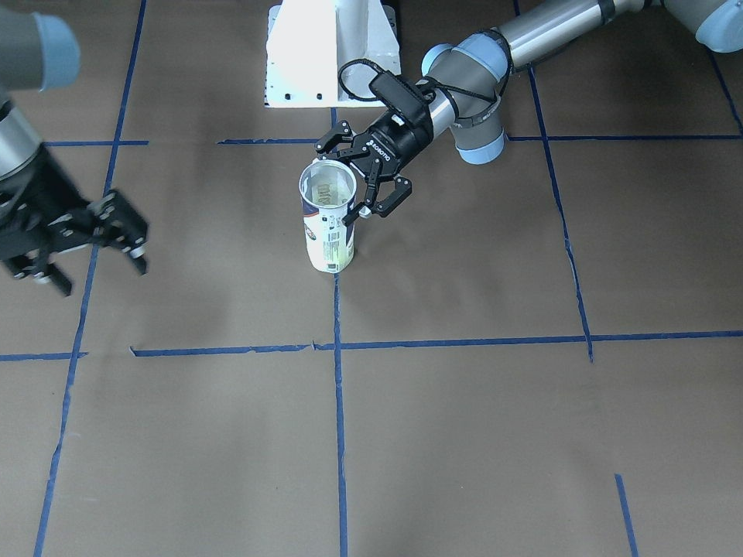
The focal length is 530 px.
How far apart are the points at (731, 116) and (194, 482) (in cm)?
118.6
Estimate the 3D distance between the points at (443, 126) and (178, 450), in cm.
59.1
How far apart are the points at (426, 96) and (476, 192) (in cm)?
27.8
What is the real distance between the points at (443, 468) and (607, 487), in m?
0.234
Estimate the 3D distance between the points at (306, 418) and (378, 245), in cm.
31.0
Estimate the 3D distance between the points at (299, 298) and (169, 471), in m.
0.314
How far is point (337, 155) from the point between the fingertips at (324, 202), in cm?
6.8
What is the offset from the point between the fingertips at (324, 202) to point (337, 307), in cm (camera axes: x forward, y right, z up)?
11.7, 1.0, -15.1
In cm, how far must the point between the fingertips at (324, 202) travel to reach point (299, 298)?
19.2
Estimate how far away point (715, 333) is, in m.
0.875
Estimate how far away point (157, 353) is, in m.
0.815
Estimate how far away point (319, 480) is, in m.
0.754
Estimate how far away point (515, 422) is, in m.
0.797
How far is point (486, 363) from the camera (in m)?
0.837
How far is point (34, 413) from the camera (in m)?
0.774
